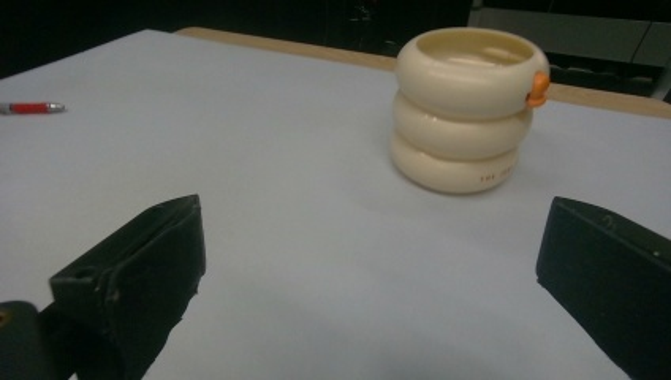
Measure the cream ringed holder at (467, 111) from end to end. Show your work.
Actual size ≈ 13.0 cm
Edge pixels: (463, 194), (475, 28)
Size in pixels = √((475 − 463)² + (194 − 28)²) = 166 px
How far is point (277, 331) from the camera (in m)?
0.193
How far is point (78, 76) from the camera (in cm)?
48.0
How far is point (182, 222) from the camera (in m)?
0.076
